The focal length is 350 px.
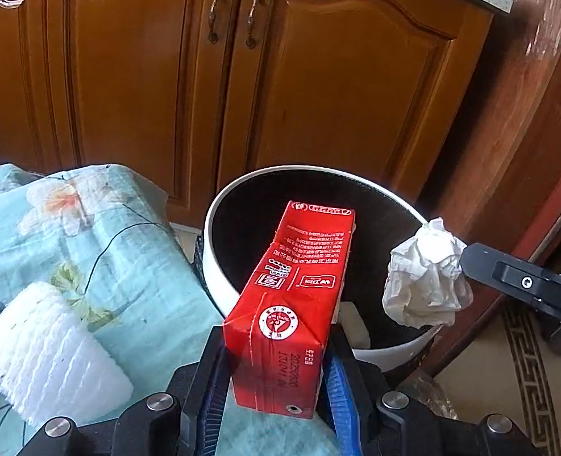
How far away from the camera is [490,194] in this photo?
612 mm

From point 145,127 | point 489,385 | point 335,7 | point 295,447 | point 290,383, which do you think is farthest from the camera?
point 489,385

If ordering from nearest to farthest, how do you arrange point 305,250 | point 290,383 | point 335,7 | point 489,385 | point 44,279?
point 290,383 → point 305,250 → point 44,279 → point 335,7 → point 489,385

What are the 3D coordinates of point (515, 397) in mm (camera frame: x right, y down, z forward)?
(746, 531, 856)

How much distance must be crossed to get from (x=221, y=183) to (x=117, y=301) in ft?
1.851

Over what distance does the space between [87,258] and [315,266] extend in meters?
0.200

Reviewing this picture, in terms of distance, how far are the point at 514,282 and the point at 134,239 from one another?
0.863ft

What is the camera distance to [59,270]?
0.765 ft

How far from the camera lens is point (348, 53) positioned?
556 mm

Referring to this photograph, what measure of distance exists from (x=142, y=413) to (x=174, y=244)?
0.717 ft

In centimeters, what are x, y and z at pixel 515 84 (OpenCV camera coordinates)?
(45.3, -27.7, 53.9)

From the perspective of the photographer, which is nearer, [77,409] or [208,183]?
[77,409]

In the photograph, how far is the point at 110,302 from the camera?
0.221m

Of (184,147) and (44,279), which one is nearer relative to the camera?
(44,279)

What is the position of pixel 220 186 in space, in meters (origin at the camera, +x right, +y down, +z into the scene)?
(-0.130, -0.091, 0.770)

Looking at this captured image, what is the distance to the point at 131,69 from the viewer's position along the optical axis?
0.616m

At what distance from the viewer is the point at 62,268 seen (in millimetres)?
235

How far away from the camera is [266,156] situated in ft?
2.346

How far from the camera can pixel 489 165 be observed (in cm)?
62.8

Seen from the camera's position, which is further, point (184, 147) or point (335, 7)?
point (184, 147)

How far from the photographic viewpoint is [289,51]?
570mm

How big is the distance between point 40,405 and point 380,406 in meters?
0.176

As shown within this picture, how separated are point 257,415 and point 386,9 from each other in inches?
23.34
